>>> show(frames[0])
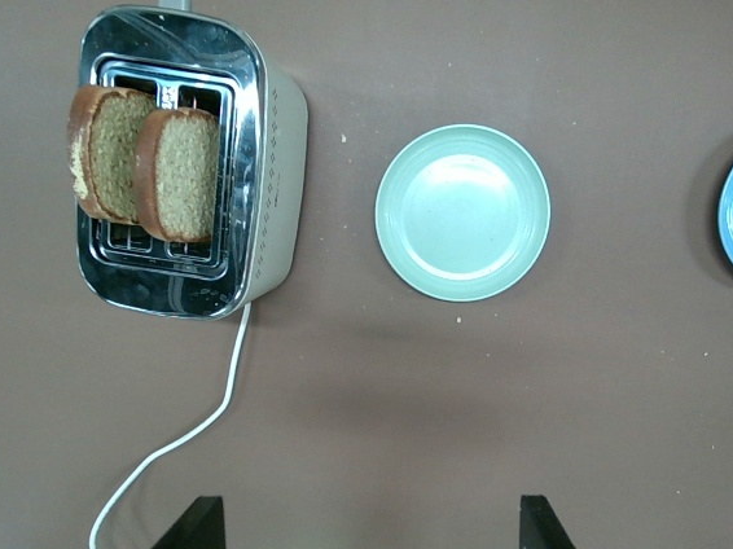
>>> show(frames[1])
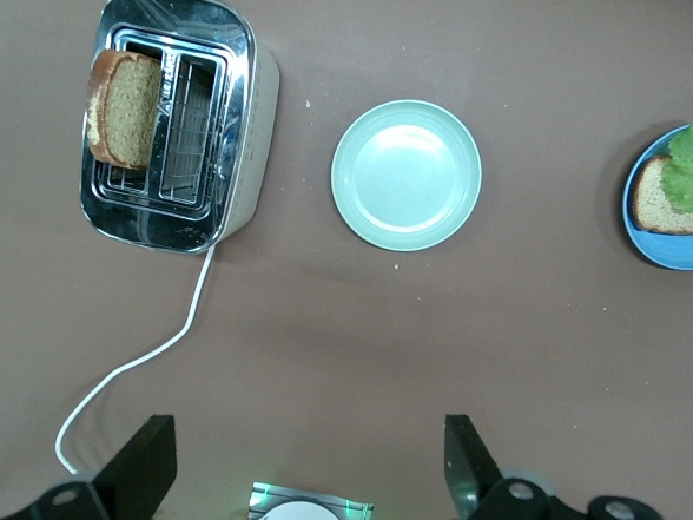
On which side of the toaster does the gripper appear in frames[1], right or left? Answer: right
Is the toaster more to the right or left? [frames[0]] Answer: left
